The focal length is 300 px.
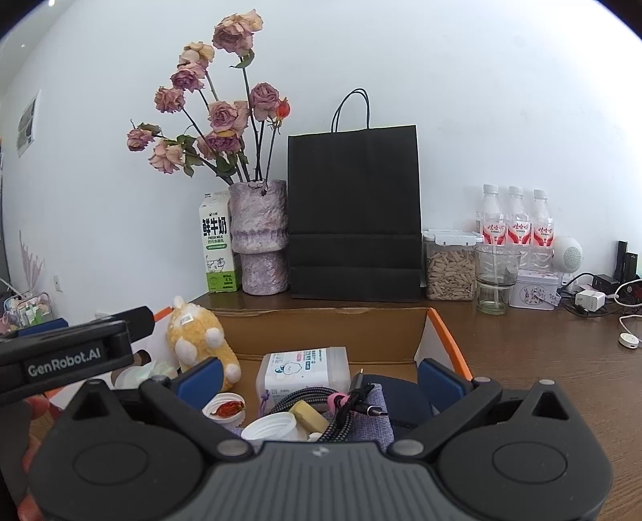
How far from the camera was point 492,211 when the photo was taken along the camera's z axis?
0.519 meters

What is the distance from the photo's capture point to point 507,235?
0.522 metres

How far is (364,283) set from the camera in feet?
1.843

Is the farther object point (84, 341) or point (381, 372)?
point (381, 372)

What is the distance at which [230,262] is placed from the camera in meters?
0.659

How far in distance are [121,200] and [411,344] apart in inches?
39.17

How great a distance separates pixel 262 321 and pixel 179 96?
507 millimetres

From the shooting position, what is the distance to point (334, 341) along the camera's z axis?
1.129 feet

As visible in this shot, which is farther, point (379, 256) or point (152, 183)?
point (152, 183)

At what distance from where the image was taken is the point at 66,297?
1094 millimetres

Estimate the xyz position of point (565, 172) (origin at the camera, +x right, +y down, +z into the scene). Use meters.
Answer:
(0.557, -0.268, 0.472)

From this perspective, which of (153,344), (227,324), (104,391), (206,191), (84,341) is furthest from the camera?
(206,191)

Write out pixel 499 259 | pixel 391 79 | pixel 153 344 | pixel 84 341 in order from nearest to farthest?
pixel 84 341, pixel 153 344, pixel 499 259, pixel 391 79

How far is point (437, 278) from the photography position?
531 millimetres

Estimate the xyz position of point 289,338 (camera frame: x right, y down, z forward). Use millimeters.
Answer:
(-38, 59, 352)

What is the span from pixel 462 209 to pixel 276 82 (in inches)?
20.93

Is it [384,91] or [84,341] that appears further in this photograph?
[384,91]

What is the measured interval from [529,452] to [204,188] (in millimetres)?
827

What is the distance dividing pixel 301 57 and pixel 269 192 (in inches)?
14.51

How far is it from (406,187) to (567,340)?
374 millimetres

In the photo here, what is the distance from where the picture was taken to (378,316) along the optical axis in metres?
0.326

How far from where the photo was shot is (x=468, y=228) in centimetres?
58.2

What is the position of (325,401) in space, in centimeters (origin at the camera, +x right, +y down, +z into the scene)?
(0.3, 8.6, 21.8)
